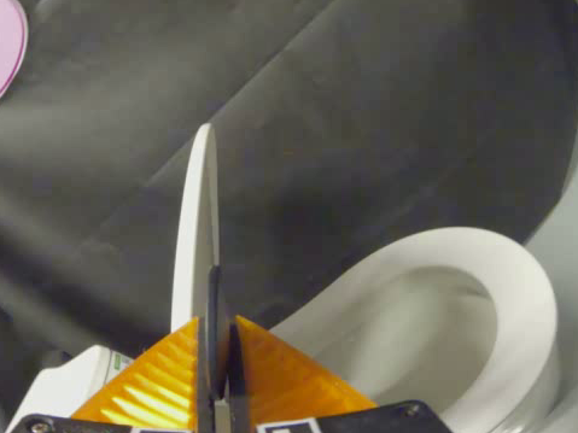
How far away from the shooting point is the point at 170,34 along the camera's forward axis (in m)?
0.483

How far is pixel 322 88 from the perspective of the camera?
550 millimetres

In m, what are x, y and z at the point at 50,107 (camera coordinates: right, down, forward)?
(-0.368, -0.183, 0.498)

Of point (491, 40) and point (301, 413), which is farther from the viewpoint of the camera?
point (491, 40)

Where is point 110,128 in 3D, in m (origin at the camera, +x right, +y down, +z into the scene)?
(-0.265, -0.145, 0.522)

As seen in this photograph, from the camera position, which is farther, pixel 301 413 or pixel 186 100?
pixel 186 100

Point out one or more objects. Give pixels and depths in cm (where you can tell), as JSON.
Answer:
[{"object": "white toilet lid", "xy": [197, 211]}, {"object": "booth wall", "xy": [279, 42], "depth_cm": 51.1}]

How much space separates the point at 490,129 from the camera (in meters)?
0.620

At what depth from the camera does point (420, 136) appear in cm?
60.6

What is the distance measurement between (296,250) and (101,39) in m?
0.504

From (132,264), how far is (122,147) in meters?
0.233

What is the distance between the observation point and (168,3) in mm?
463

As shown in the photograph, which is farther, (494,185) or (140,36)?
(494,185)

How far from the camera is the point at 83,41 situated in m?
0.467

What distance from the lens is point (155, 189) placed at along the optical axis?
569 mm

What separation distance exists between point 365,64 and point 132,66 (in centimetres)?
35.3

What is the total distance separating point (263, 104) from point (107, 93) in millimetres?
236

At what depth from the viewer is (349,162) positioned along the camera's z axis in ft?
1.993
